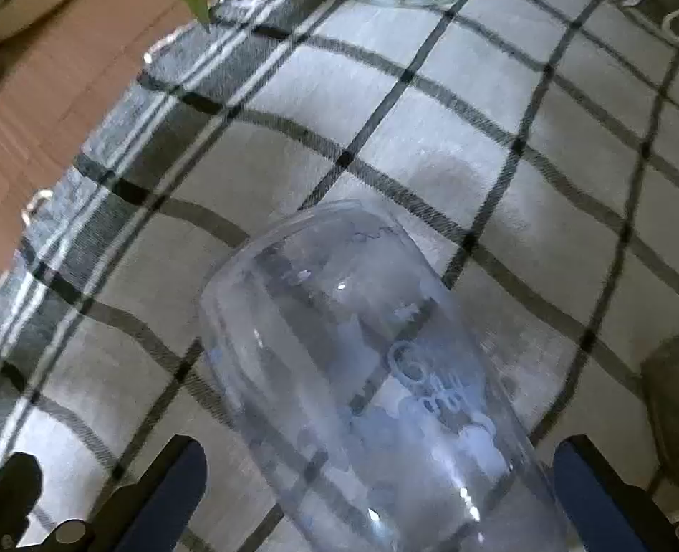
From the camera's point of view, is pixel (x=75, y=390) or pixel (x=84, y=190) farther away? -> pixel (x=84, y=190)
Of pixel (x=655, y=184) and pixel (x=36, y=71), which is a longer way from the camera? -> pixel (x=36, y=71)
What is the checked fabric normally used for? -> Covering a surface
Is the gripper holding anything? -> No, its jaws are open on either side of a clear container without clearly gripping it.
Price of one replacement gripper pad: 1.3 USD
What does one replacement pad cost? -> One replacement gripper pad costs 1.3 USD.
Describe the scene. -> A clear, bluish container with pale printed decorations lies on a white and grey checked cloth. Dark gripper jaws show at the bottom corners, and a reddish-brown wooden surface is visible at the upper left.
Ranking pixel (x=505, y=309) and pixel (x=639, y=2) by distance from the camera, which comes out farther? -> pixel (x=639, y=2)
